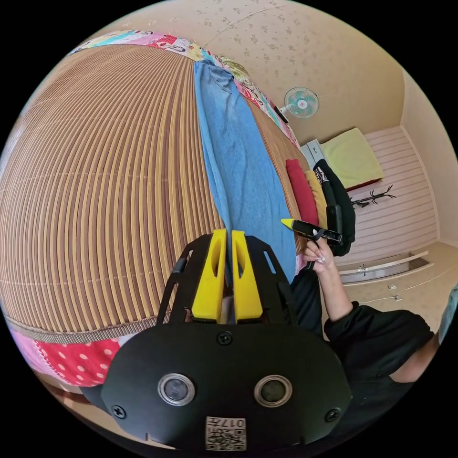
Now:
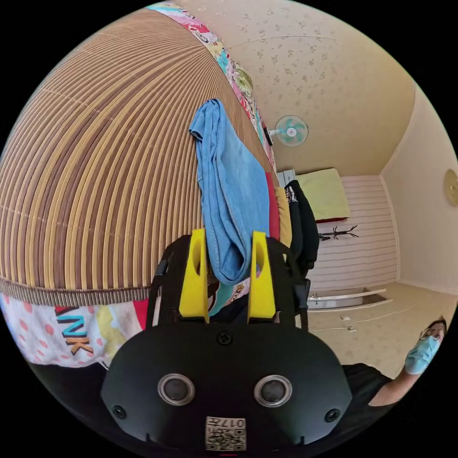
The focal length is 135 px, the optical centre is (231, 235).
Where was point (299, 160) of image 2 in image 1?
[319, 127]
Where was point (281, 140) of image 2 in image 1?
[295, 114]
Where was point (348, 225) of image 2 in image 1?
[384, 186]
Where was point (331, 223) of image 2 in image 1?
[367, 187]
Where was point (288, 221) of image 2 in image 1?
[323, 202]
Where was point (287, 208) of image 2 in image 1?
[320, 189]
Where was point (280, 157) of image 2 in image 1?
[300, 131]
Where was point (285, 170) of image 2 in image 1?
[308, 141]
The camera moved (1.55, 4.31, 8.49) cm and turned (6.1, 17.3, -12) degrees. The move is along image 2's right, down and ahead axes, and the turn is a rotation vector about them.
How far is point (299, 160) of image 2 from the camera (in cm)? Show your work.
Match in image 1: (319, 127)
Lens distortion: too large to triangulate
Estimated depth ≈ 210.7 cm
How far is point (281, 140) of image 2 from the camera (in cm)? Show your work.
Match in image 1: (295, 114)
Lens distortion: too large to triangulate
Estimated depth ≈ 133.6 cm
